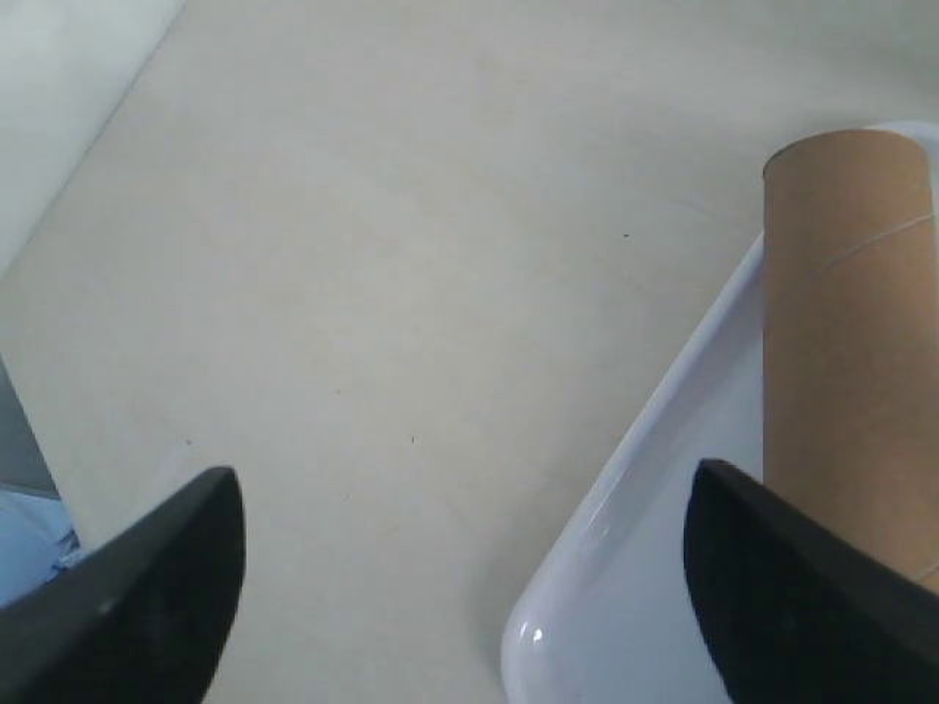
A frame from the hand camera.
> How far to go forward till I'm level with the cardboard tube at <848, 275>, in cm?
11.3 centimetres.
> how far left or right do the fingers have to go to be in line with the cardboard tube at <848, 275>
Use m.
0.119 metres to the right.
